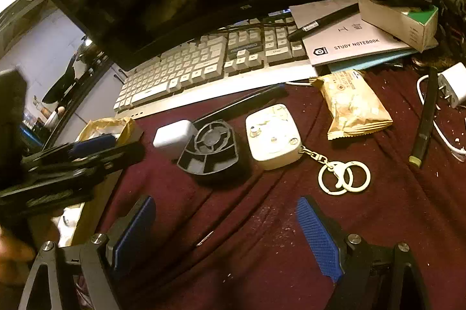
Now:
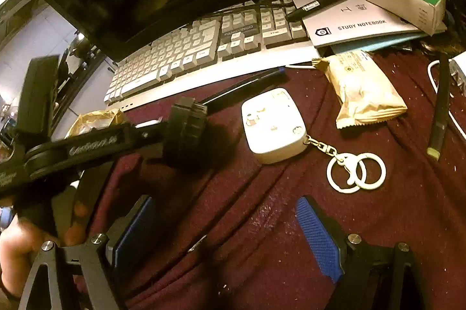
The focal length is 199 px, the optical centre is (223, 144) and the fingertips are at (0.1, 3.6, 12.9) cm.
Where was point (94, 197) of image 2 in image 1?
[105, 199]
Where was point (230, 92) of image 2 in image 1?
[235, 104]
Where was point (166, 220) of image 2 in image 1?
[175, 218]
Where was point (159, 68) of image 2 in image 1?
[169, 80]
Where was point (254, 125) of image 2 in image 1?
[257, 136]
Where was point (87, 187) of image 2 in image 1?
[98, 190]
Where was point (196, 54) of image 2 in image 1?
[204, 68]
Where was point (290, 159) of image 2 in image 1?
[287, 166]
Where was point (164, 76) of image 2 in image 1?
[173, 88]
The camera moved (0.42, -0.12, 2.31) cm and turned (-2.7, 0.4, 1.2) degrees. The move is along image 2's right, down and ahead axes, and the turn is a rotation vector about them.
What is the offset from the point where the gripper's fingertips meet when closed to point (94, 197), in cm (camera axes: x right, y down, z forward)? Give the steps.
Same point in image 1: (105, 199)
Lens distortion: too large to triangulate
Estimated depth: about 21.2 cm
Right of the camera: about -16.9 cm
Down from the camera: about 6.9 cm
From the fingertips = (right, down, depth) - fingertips = (-16.9, 6.9, 21.2) - (0.1, 3.6, 12.9) = (-17.0, 3.3, 8.3) cm
Is that point where the fingertips would close? no
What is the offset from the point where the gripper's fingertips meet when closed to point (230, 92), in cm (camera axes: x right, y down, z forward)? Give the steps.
Same point in image 1: (235, 104)
Lens distortion: small
With the camera's turn undone = (235, 104) rotated by (2.7, -0.4, -1.2) degrees = (233, 94)
Disparity in x = 233 - 230 = 3 px, too small to triangulate
Estimated depth: about 19.5 cm
Right of the camera: about 0.7 cm
Down from the camera: about -5.3 cm
From the fingertips = (right, down, depth) - fingertips = (0.7, -5.3, 19.5) - (0.1, 3.6, 12.9) = (0.6, -8.9, 6.6) cm
Is that point where the fingertips would close? no
